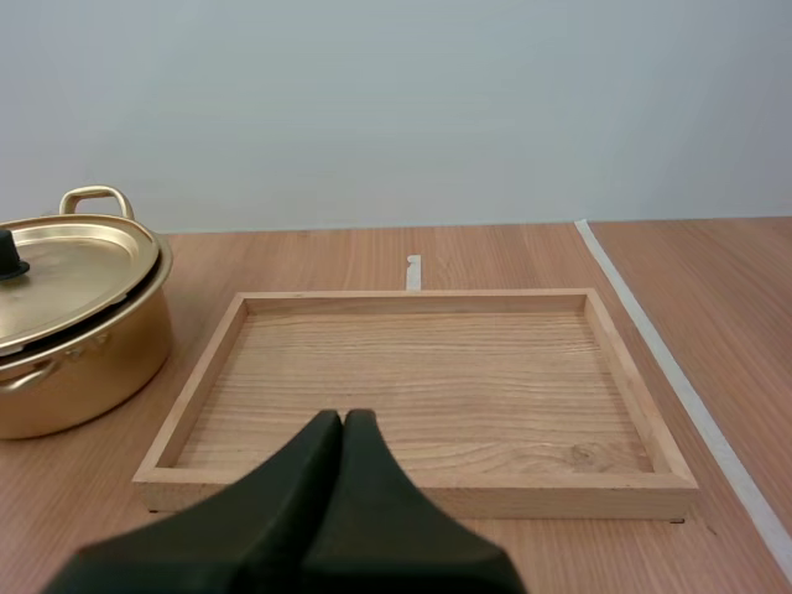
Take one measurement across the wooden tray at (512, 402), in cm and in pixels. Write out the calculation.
Real size: about 25.7 cm
Opposite edges: (178, 399), (653, 404)
Size in the image = sqrt((653 - 178)^2 + (404 - 399)^2) = 475 px
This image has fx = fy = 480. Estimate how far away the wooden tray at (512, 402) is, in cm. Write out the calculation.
Depth = focal length * real size / size in the image = 480 * 25.7 / 475 = 26.0 cm
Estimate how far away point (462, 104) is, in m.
0.410
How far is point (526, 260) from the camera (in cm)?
41.6
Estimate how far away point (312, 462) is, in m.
0.085
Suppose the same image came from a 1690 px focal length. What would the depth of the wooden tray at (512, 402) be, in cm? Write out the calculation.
Depth = focal length * real size / size in the image = 1690 * 25.7 / 475 = 91.4 cm
